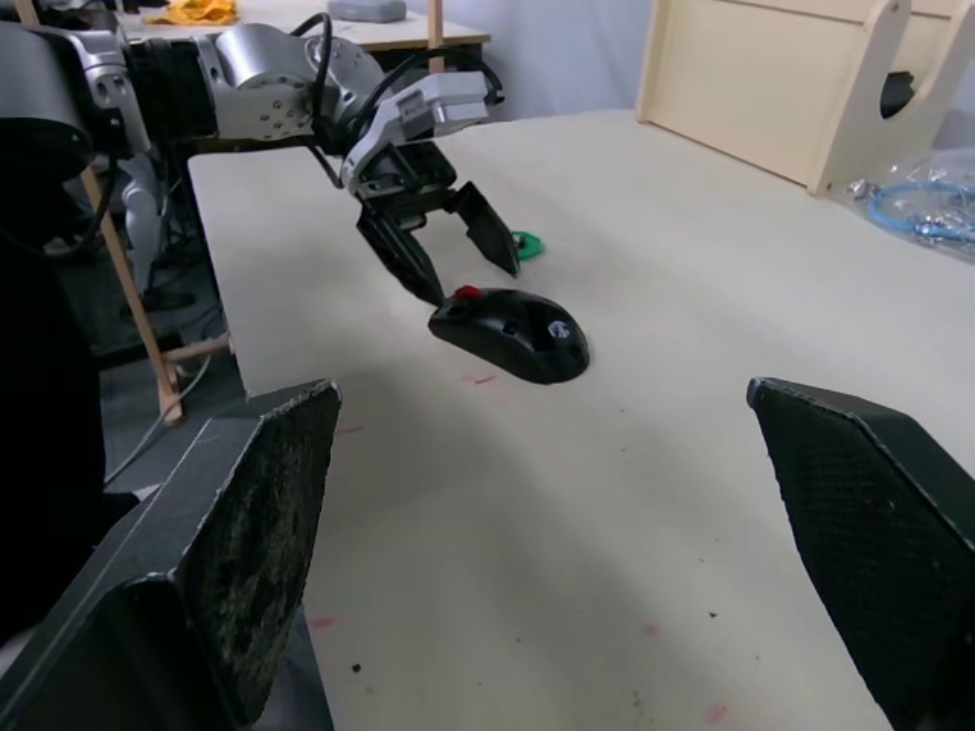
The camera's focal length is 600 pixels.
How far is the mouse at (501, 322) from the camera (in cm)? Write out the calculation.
Actual size ≈ 9.8 cm
Edges: (449, 297), (587, 364)
Size in pixels = √((587 - 449)² + (364 - 297)²) = 153 px
Distance from the camera = focal length · actual size / size in pixels = 600 · 9.8 / 153 = 38.4 cm
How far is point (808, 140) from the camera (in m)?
0.632
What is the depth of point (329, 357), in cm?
37.2
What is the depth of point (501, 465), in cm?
30.4
